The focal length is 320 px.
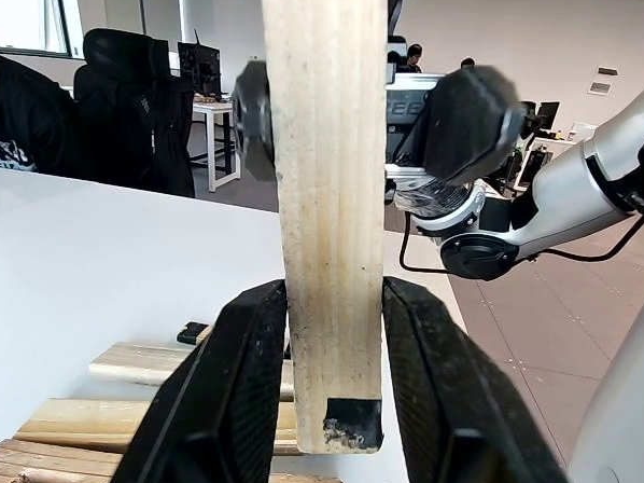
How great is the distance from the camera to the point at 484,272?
331 millimetres

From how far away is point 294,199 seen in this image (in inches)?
3.43

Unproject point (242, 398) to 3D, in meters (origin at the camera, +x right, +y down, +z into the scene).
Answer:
(-0.015, 0.029, 0.058)

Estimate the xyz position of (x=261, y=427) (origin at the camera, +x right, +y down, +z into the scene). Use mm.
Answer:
(-13, 40, 67)

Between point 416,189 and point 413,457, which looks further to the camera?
point 416,189

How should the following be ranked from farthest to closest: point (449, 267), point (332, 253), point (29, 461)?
1. point (449, 267)
2. point (29, 461)
3. point (332, 253)

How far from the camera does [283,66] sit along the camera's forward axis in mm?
82

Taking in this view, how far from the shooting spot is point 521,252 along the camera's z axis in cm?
31.9

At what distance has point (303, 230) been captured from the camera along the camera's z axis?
89mm

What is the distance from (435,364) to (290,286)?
0.155 ft

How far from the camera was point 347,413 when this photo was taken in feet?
0.323

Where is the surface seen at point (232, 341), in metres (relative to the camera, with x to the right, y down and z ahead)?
(-0.018, 0.020, 0.065)

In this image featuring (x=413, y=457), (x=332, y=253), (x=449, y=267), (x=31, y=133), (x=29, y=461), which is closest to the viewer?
(x=413, y=457)

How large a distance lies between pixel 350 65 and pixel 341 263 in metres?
0.048

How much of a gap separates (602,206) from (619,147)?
45 mm

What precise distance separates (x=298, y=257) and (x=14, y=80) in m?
1.187

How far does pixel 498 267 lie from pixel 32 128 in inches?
44.56

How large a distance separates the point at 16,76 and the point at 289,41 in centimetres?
118.2

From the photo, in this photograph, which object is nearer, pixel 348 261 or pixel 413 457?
pixel 413 457

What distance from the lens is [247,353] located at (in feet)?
0.206

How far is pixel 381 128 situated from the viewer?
0.084 m

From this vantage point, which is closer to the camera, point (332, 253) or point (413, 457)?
point (413, 457)

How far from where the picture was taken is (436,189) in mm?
274
